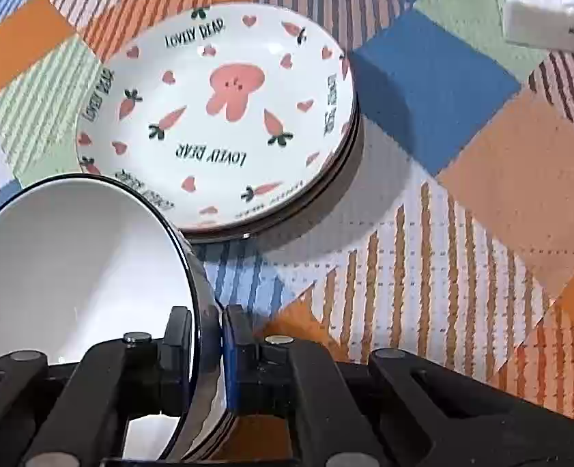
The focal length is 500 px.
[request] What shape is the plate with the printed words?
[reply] The plate is round.
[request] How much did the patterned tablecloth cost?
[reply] The photo can't show how much the tablecloth cost.
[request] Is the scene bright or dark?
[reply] Bright and well lit
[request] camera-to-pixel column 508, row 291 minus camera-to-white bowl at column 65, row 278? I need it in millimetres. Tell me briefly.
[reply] Pixel column 508, row 291 is farther by 128mm.
